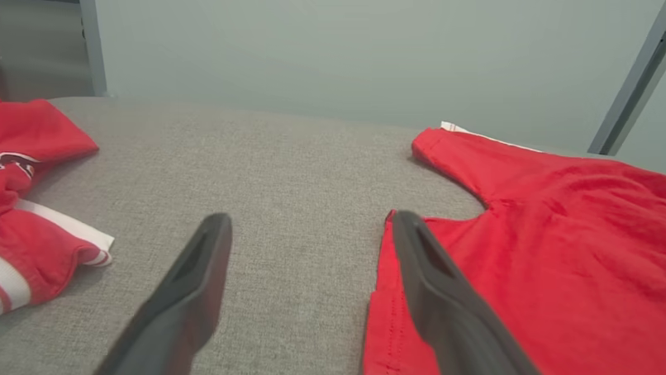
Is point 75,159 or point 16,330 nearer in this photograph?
point 16,330

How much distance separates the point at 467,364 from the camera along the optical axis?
71 mm

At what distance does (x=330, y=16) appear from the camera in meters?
0.64

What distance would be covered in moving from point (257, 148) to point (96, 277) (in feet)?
0.59

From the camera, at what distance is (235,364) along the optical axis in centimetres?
20.1

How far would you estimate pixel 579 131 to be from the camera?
77.9 centimetres

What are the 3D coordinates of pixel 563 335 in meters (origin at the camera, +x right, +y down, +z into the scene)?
(0.130, 0.084, 0.239)

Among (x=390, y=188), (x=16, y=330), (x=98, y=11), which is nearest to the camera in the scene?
(x=16, y=330)

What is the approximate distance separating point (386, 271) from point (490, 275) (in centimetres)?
6.8

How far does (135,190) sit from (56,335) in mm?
119

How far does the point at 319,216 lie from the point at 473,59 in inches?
20.74

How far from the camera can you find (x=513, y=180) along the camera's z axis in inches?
14.20

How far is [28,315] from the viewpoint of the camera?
8.02 inches

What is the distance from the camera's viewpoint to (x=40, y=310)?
20.6cm

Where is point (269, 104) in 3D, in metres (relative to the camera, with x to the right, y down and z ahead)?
(-0.116, -0.151, 0.728)

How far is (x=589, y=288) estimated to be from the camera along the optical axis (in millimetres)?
269

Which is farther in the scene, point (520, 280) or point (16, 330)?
point (520, 280)

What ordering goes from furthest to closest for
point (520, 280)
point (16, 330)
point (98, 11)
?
point (98, 11) > point (520, 280) > point (16, 330)

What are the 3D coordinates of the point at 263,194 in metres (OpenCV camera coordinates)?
(-0.054, 0.005, 0.308)

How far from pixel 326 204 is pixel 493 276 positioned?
0.403 feet

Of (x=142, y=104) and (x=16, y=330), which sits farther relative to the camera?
(x=142, y=104)

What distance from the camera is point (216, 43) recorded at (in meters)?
0.66

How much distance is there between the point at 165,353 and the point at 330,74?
0.67 metres
